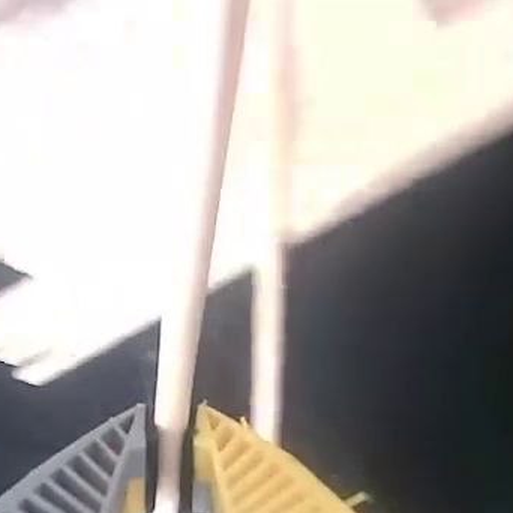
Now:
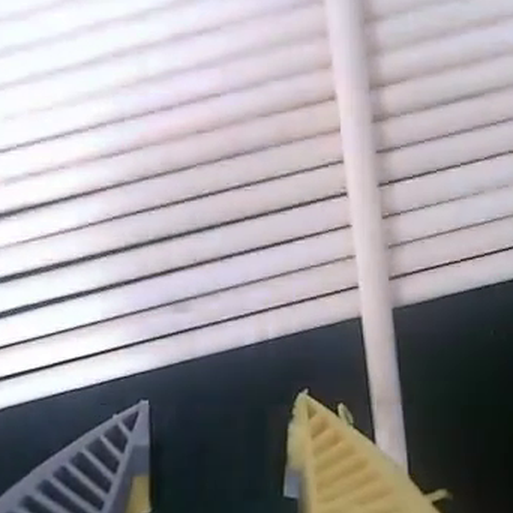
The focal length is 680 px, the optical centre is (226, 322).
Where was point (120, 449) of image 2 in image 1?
on the gripper
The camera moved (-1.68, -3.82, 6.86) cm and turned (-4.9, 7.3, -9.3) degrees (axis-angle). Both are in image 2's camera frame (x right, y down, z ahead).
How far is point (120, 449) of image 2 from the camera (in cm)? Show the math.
Match in image 1: it moves with the camera, so can't triangulate
Depth ~ 11.8 cm
